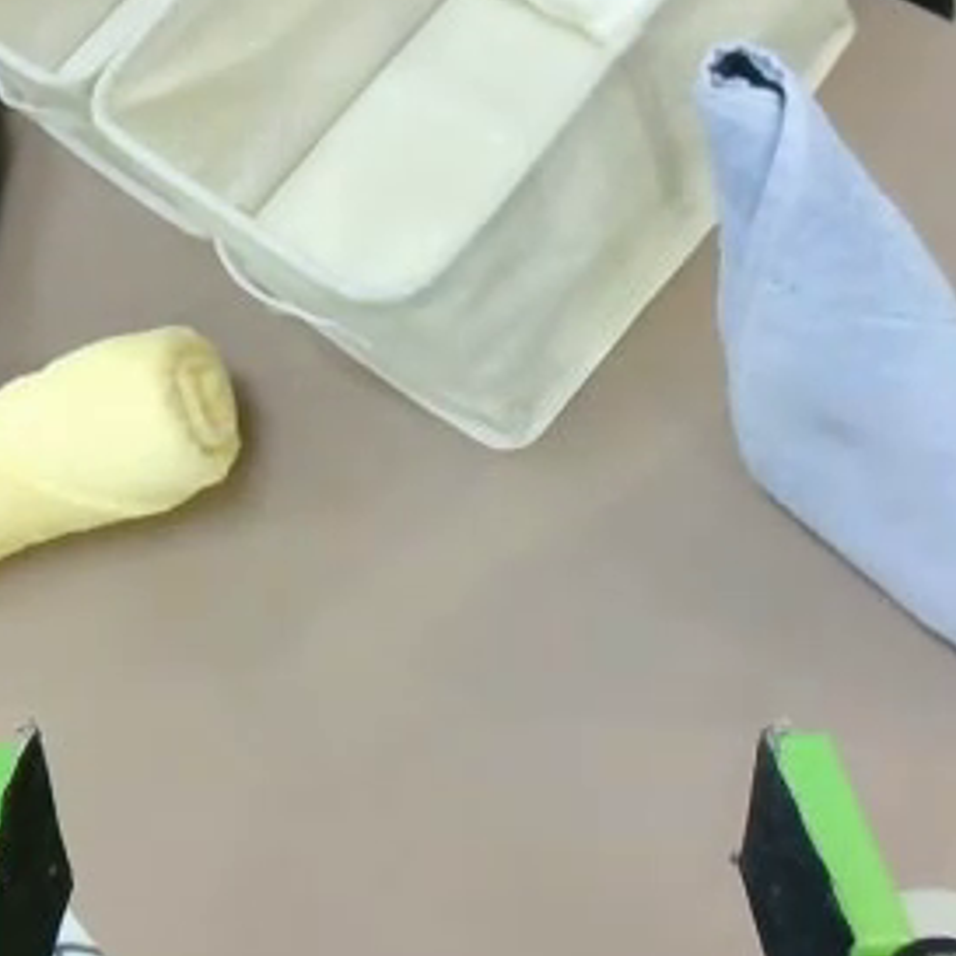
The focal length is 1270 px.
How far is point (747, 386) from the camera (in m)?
0.437
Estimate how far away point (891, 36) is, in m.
0.565
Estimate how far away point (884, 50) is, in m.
0.563
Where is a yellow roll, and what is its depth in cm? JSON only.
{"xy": [113, 435], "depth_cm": 56.6}
